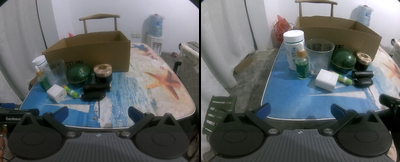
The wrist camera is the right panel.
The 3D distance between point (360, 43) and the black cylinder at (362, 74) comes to 0.11 m.
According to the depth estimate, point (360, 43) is 0.24 m from the camera.
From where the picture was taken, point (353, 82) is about 0.23 m away.
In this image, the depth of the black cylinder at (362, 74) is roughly 0.23 m.
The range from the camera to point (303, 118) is 0.18 m.
